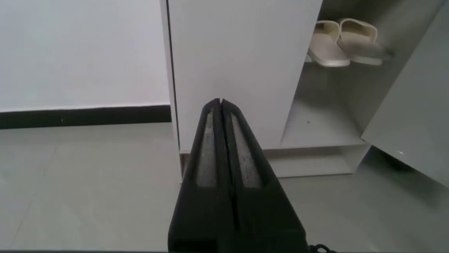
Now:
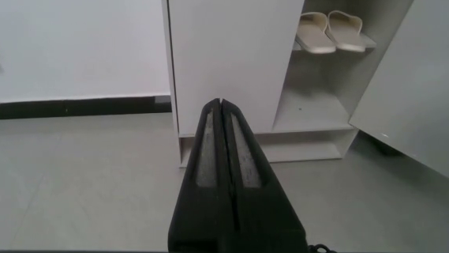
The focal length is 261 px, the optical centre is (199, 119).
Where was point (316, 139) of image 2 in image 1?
[324, 153]
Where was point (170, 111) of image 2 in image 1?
[170, 119]
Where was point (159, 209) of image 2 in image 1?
[158, 230]
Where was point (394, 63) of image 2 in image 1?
[415, 77]
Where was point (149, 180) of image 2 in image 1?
[148, 197]
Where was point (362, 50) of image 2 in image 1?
[379, 63]
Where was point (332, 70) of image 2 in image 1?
[342, 80]
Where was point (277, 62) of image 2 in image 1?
[287, 77]
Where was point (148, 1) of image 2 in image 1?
[148, 8]
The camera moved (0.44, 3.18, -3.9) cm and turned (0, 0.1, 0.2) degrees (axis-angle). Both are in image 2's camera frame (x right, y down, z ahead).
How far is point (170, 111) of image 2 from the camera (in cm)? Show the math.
Same point in image 1: (170, 119)
Lens distortion: small
Without the rotation = (170, 119) rotated by (0, -0.1, -0.2) degrees = (170, 119)
Parallax in y = 119 - 111 = 8 px, too small to triangulate
Estimated depth ~ 82.9 cm
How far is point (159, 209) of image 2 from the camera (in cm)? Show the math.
Same point in image 1: (158, 230)
Lens distortion: small
Without the rotation = (158, 230) rotated by (0, -0.1, -0.2) degrees = (158, 230)
Parallax in y = 230 - 209 = 21 px
Pixels from centre = 230 - 119 = 111 px
Depth = (focal length * move down - pixels from centre * move ahead) / parallax = (261 * 3.18 - 111 * (-3.9)) / 21 = (829.98 - (-432.9)) / 21 = 1262.88 / 21 = 60.1 cm
